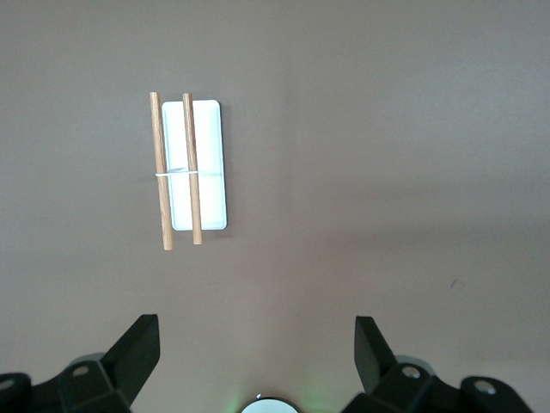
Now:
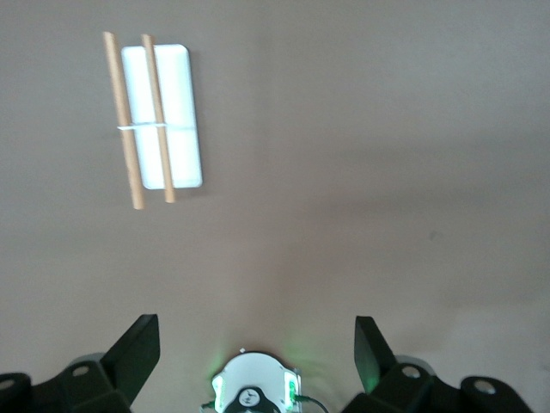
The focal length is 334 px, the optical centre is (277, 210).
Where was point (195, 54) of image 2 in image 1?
[227, 108]
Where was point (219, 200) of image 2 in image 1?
[243, 243]
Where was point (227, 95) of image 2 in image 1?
[254, 145]
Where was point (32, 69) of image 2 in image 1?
[82, 120]
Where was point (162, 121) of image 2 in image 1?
[195, 169]
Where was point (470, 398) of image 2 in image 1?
on the gripper
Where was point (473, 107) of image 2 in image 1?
[490, 159]
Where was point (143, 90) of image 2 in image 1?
[178, 140]
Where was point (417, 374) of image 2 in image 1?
on the gripper
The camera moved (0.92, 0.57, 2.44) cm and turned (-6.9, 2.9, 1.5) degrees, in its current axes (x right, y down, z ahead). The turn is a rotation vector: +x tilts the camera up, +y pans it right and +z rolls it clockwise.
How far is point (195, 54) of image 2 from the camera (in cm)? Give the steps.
Match in image 1: (227, 108)
Lens distortion: small
Corrected for the turn = (227, 108) rotated by (6.9, -2.9, -1.5) degrees = (203, 63)
Disparity in y = 63 − 54 = 9 px, too small to triangulate
Depth ≈ 56.1 cm
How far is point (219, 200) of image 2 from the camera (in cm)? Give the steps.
Match in image 1: (243, 243)
Lens distortion: small
Corrected for the turn = (243, 243) rotated by (6.9, -2.9, -1.5) degrees = (226, 204)
Disparity in x = 226 − 219 = 7 px, too small to triangulate
Depth ≈ 63.4 cm
